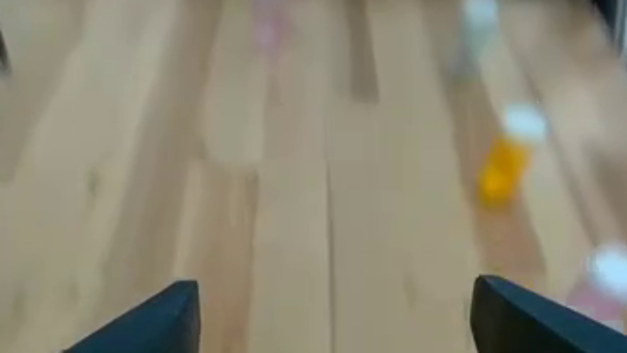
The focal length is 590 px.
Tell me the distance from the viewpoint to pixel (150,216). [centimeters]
roughly 35.0cm

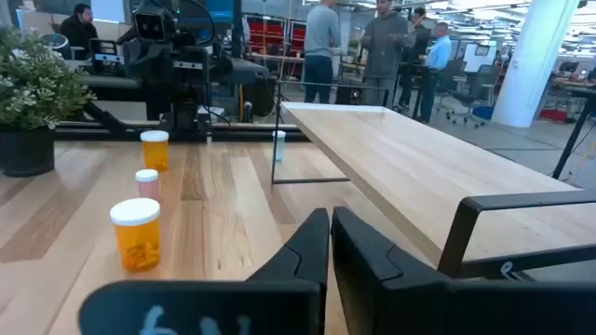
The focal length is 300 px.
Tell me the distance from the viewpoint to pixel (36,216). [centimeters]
roughly 38.8cm

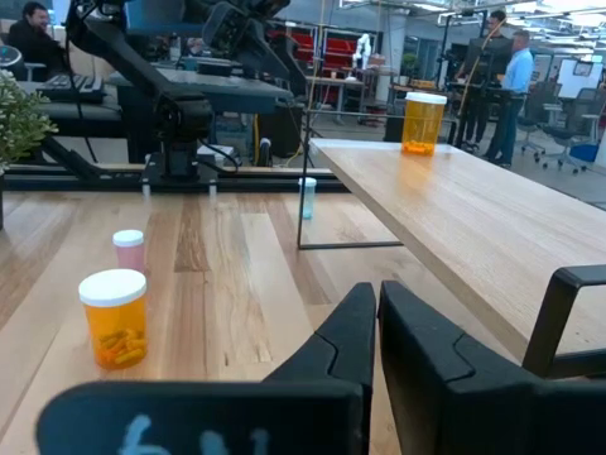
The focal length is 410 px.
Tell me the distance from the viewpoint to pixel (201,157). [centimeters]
roughly 80.8cm

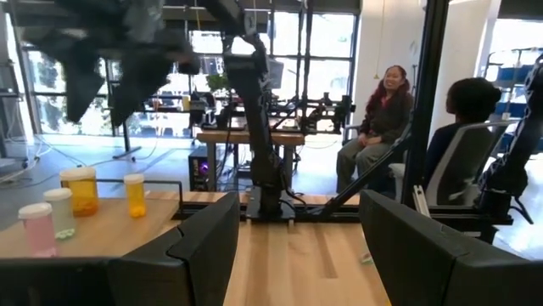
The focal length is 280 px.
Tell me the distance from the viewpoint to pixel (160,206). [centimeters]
roughly 45.1cm

